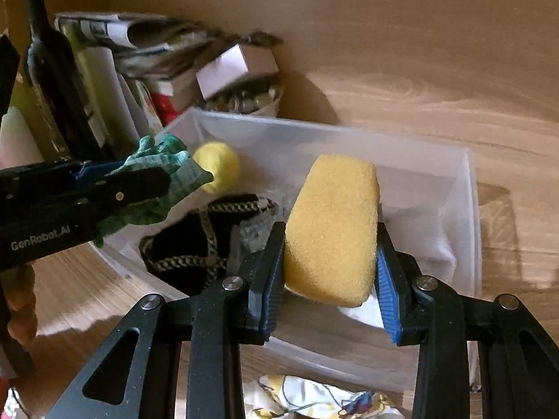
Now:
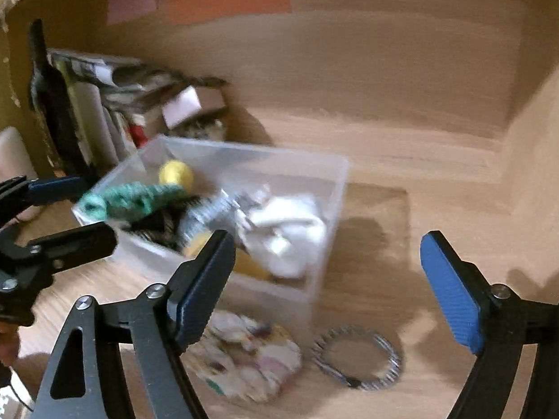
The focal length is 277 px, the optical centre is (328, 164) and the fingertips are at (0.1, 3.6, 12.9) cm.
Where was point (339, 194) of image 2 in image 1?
[464, 196]
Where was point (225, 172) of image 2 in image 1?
[280, 158]
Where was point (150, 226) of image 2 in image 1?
[179, 236]
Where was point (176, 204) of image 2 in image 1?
[218, 204]
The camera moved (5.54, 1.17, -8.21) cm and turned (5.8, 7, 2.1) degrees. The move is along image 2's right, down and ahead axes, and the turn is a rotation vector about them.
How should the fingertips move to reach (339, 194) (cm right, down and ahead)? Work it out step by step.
Same point in image 1: (464, 196)
Lens distortion: too large to triangulate
Depth by eye ≈ 22.8 cm
Right of the camera = (x − centre x) × depth ÷ focal length = (339 − 328) × 22.8 ÷ 277 = 0.9 cm
Down from the camera = (y − centre y) × depth ÷ focal length = (194 − 164) × 22.8 ÷ 277 = 2.5 cm
Offset = (right, down, depth) − fingertips = (0.9, 2.5, 22.8) − (0.1, 3.6, 12.9) = (0.8, -1.1, 9.9) cm
If I closed now, would that point be between the fingertips? no
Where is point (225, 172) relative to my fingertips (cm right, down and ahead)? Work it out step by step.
Same point in image 1: (280, 158)
Lens distortion: too large to triangulate
Depth by eye ≈ 32.0 cm
Right of the camera ≈ -12.5 cm
Down from the camera ≈ 1.1 cm
Offset = (right, down, depth) − fingertips = (-12.5, 1.1, 32.0) − (0.1, 3.6, 12.9) = (-12.6, -2.5, 19.1) cm
If I closed now, would that point be between the fingertips? no
